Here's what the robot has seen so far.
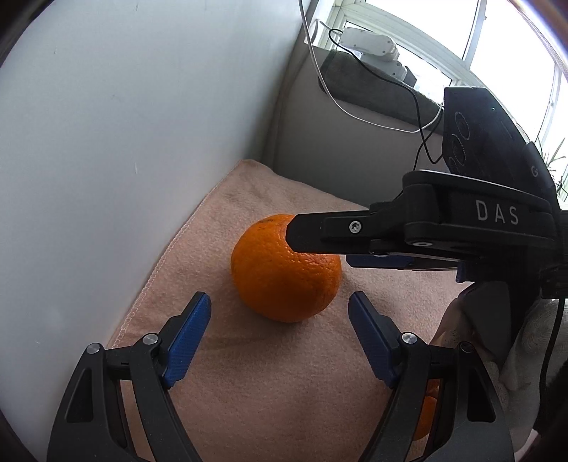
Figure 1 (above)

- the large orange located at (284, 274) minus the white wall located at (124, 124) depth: 5.2 cm
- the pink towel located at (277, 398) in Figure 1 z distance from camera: 10.0 cm
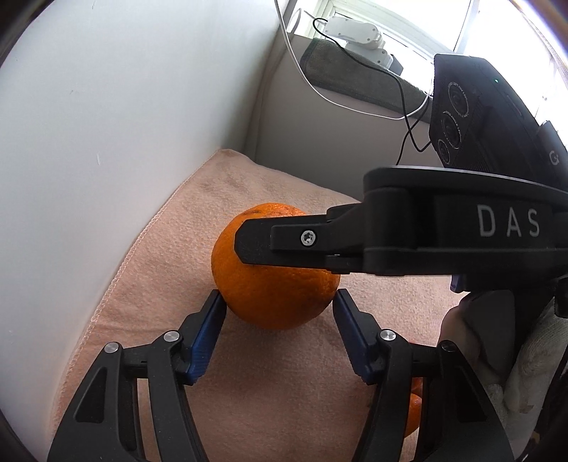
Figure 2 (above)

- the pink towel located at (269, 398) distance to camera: 9.9 cm
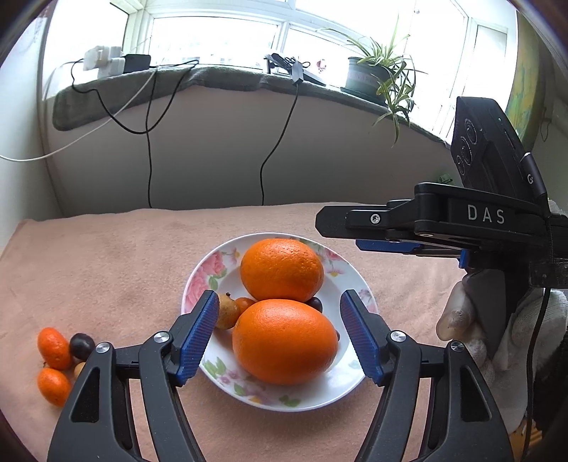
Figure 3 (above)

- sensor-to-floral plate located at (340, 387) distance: 13.3 cm
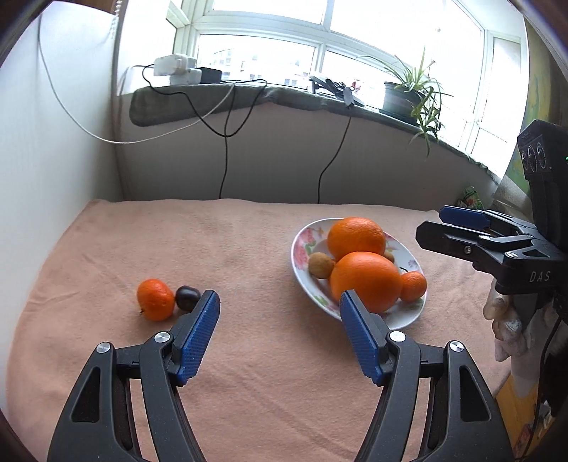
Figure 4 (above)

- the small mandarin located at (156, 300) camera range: 16.4 cm
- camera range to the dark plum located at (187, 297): 18.9 cm
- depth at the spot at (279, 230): 31.5 cm
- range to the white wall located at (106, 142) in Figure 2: 7.1 cm
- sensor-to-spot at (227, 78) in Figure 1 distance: 12.6 cm
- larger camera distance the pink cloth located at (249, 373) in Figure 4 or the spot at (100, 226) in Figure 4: The spot at (100, 226) in Figure 4
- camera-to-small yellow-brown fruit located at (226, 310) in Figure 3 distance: 15.5 cm
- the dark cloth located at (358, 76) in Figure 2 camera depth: 26.2 cm
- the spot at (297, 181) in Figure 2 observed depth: 25.5 cm
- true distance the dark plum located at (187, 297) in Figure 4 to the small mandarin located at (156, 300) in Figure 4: 3.3 cm
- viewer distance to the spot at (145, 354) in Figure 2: 6.3 cm
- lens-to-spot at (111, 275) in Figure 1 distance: 8.4 cm
